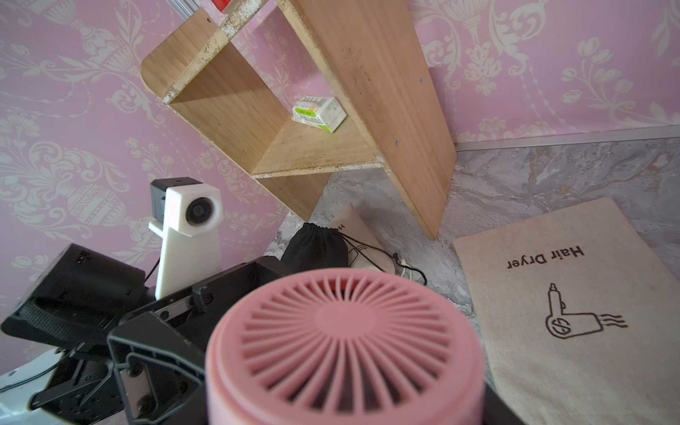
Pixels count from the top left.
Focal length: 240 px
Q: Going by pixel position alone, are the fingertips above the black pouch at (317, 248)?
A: No
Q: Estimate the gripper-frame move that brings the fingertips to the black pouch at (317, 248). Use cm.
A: left 4.4, down 16.7 and forward 29.5
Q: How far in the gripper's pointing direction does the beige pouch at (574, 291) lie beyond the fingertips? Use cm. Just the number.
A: 17.1
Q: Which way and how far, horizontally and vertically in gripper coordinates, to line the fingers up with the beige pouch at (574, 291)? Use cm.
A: right 30.1 and down 13.9
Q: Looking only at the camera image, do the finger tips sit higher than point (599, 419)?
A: Yes
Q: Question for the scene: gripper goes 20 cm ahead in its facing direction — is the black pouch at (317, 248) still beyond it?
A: Yes
